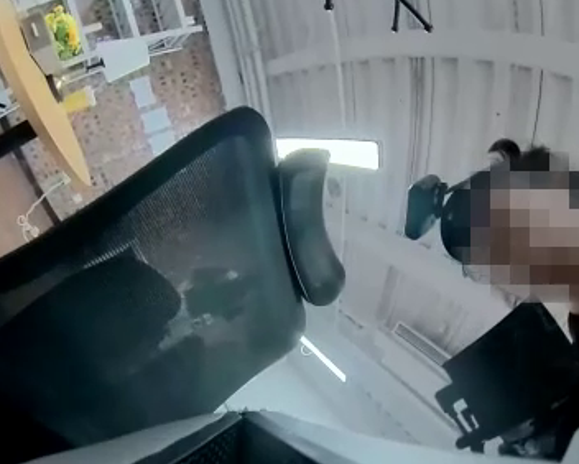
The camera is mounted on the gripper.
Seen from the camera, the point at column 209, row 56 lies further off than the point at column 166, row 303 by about 2.16 meters.
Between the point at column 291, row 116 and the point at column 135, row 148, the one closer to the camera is the point at column 135, row 148.
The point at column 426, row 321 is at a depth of 2.34 meters.
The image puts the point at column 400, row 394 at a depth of 2.46 meters.
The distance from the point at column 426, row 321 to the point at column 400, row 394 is 0.95 meters.
